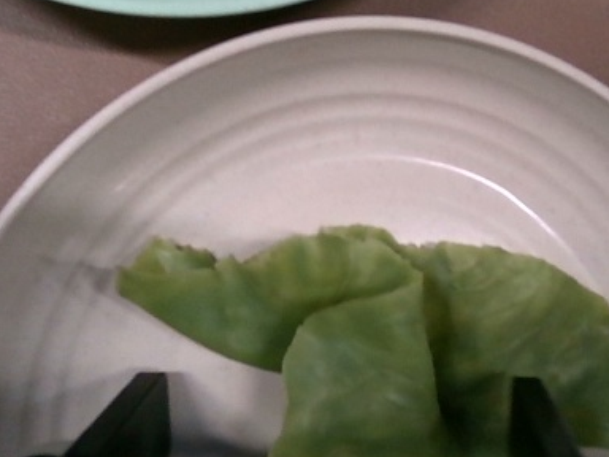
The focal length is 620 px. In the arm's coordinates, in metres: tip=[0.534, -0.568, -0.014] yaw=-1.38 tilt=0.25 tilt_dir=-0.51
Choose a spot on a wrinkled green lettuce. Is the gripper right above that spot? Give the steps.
Wrinkled green lettuce: pixel (397, 343)
Going straight down, the gripper lands at: (340, 408)
Offset right in the image ≈ 0.009 m
Offset up in the image ≈ 0.023 m
Image right, in the arm's axes = (cos(yaw), sin(yaw)) = (cos(-1.38), sin(-1.38)) = (0.190, -0.982)
Image up, in the arm's axes = (-sin(yaw), cos(yaw)) = (0.982, 0.190)
Move = offset right × image right + offset up × image up = 0.009 × (0.190, -0.982) + 0.023 × (0.982, 0.190) = (0.024, -0.004) m
New position = tip + move = (0.534, -0.568) + (0.024, -0.004) = (0.558, -0.572) m
Distance to move = √(0.024² + (-0.004)²) = 0.024 m
Lined up (within 0.02 m)? 0.024 ≥ 0.02, so no
